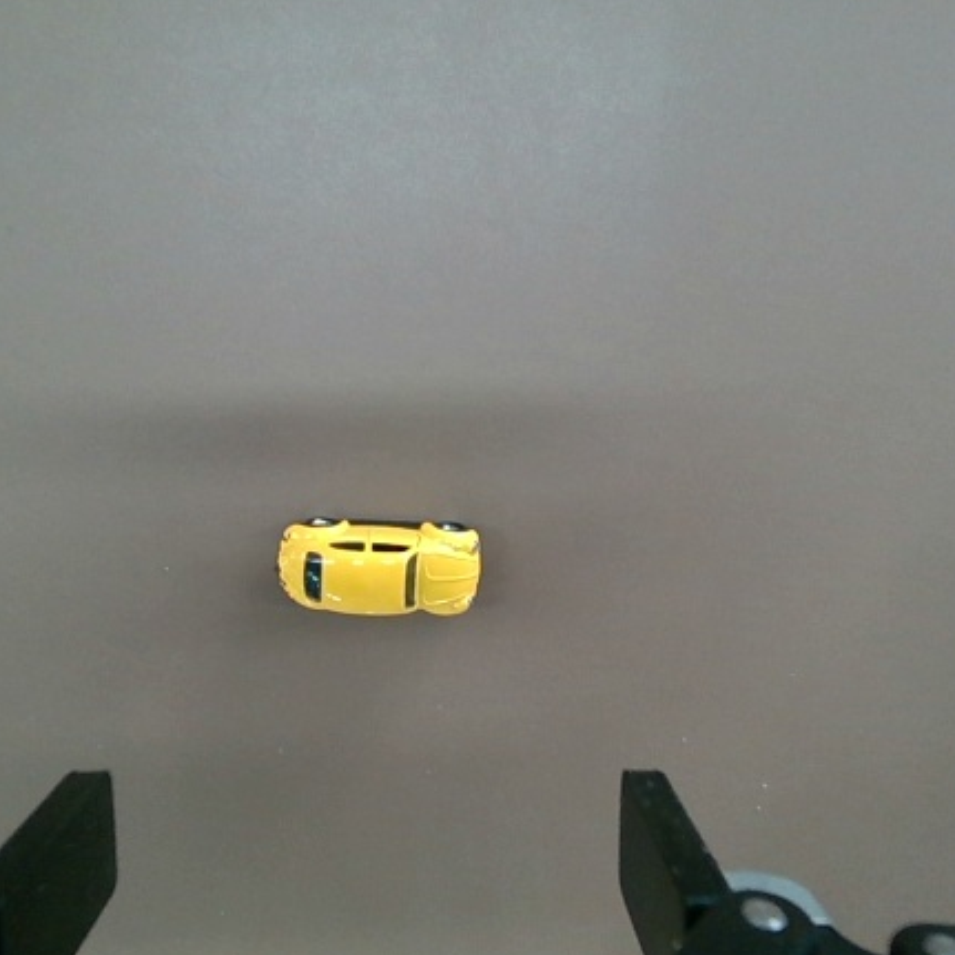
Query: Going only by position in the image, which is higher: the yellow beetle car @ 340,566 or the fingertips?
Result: the yellow beetle car @ 340,566
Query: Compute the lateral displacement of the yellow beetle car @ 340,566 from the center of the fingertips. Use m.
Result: left: 0.031 metres
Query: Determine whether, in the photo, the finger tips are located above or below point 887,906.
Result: above
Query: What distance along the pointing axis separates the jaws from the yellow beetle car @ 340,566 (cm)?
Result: 25.3 centimetres
